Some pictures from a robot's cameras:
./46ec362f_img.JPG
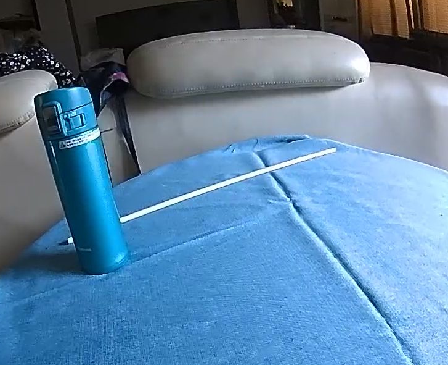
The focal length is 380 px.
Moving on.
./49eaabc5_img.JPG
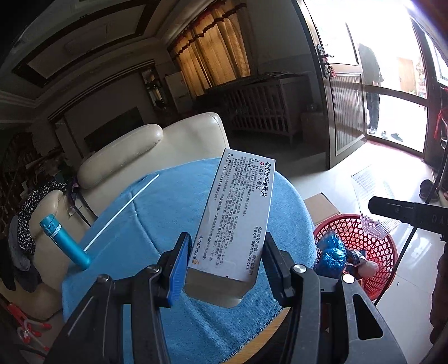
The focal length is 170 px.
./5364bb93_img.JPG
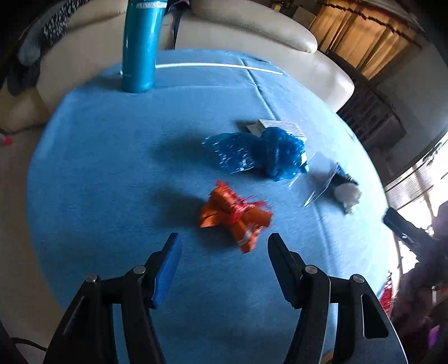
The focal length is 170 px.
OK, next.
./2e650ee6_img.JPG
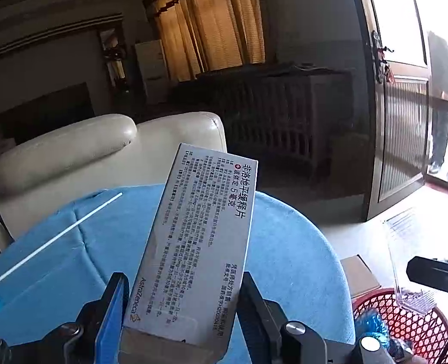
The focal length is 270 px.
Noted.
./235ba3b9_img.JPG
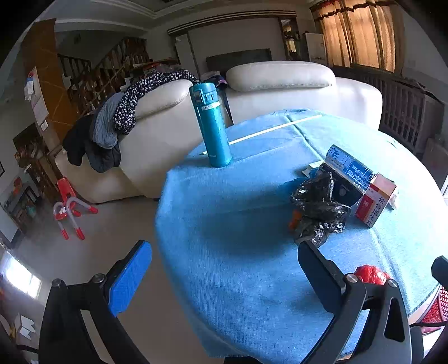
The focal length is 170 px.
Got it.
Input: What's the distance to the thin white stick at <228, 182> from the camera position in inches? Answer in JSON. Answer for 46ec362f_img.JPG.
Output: {"result_in": 25.7}
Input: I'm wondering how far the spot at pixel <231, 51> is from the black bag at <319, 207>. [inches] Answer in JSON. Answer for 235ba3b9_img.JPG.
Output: {"result_in": 183.2}
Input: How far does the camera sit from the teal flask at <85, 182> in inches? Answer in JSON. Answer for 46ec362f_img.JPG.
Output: {"result_in": 15.2}
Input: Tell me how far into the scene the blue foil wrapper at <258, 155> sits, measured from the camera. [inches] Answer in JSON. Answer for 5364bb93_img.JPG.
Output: {"result_in": 7.7}
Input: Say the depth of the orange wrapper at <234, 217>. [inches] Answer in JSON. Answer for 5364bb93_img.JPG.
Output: {"result_in": 6.3}
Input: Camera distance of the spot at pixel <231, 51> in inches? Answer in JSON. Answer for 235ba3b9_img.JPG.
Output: {"result_in": 127.5}
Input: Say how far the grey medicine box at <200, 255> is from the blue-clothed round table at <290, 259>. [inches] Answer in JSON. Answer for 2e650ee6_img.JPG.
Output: {"result_in": 15.2}
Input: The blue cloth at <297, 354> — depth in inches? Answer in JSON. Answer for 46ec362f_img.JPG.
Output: {"result_in": 11.9}
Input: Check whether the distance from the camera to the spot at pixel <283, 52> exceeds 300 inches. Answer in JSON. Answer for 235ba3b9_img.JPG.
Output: {"result": false}
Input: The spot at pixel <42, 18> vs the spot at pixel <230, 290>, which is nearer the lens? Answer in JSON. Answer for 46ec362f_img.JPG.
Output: {"result": "spot at pixel <230, 290>"}
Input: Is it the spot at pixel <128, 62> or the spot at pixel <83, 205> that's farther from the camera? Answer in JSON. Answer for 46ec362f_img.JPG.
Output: {"result": "spot at pixel <128, 62>"}
